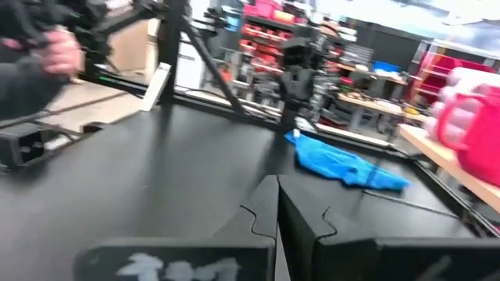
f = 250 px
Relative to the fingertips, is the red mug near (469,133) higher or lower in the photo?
higher

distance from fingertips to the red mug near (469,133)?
~28.4 centimeters

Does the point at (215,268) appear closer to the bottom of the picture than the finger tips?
yes

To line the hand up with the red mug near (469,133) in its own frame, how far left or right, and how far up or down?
right 22.9 centimeters; down 3.4 centimeters

